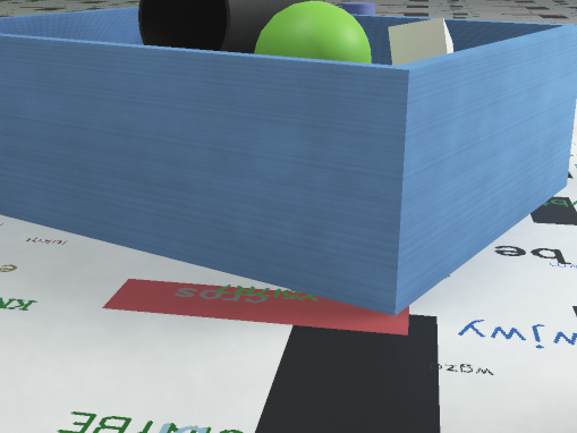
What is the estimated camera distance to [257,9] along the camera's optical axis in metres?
0.627

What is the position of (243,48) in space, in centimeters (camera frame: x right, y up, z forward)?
(-3.3, 12.2, 62.7)

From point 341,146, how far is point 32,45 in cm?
21.8

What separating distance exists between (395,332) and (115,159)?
0.654 feet

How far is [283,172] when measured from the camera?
1.452ft

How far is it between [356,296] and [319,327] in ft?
0.109

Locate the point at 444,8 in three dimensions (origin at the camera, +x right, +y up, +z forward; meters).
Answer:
(0.480, 0.640, 2.692)

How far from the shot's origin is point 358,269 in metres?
0.433

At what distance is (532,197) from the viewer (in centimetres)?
59.7

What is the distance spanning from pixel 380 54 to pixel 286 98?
0.303 metres

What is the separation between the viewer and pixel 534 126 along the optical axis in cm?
57.3

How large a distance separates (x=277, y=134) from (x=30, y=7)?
2.431 meters

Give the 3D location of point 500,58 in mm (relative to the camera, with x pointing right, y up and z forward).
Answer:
(119, 89, 494)

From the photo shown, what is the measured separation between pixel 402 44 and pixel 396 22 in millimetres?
172

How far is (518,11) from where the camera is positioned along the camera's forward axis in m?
2.558

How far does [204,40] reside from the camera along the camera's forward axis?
2.305 feet

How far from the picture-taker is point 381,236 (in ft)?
1.382

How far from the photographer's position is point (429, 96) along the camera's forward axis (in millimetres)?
417
